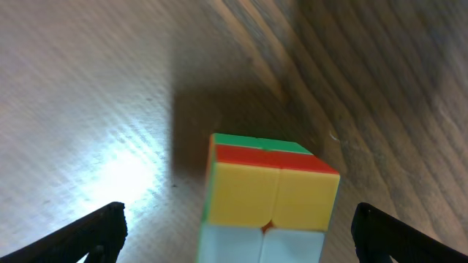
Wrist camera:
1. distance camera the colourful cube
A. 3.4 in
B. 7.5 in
A
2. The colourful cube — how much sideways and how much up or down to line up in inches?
Right 0.6 in, then up 0.6 in
